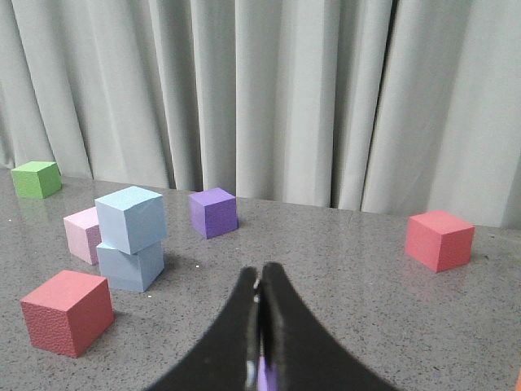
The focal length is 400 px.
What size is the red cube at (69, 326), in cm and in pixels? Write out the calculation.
True size ≈ 9.7 cm
Endpoints: (60, 272), (75, 357)
Apparent size = √((75 − 60)² + (357 − 272)²) = 86 px
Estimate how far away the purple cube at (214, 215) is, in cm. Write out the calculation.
True size ≈ 8.1 cm
Endpoints: (208, 189), (219, 234)
Apparent size = √((219 − 208)² + (234 − 189)²) = 46 px
Distance from the camera = focal length × true size / apparent size = 400 × 8.1 / 46 = 70.4 cm
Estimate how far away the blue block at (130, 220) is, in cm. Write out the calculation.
True size ≈ 8.1 cm
Endpoints: (99, 226), (164, 214)
Apparent size = √((164 − 99)² + (226 − 214)²) = 66 px
Distance from the camera = focal length × true size / apparent size = 400 × 8.1 / 66 = 49.1 cm
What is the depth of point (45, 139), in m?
0.951
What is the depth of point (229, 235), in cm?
67.3
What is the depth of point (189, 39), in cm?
79.7
